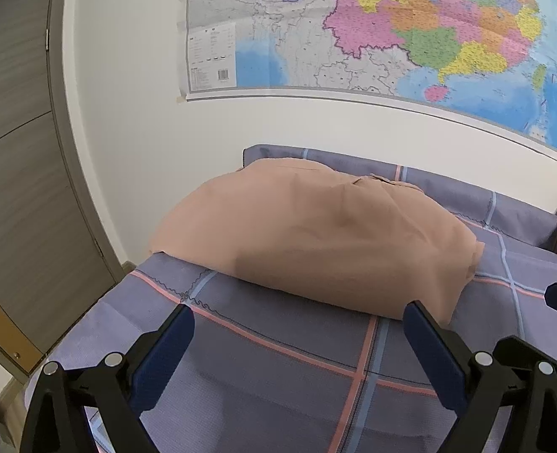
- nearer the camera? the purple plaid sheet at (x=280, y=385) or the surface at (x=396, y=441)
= surface at (x=396, y=441)
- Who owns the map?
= Can't tell from the photo.
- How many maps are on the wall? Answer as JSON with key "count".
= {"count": 1}
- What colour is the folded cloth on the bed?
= Tan, or pinkish brown.
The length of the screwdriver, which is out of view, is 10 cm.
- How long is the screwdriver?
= The screwdriver is 10 cm long.
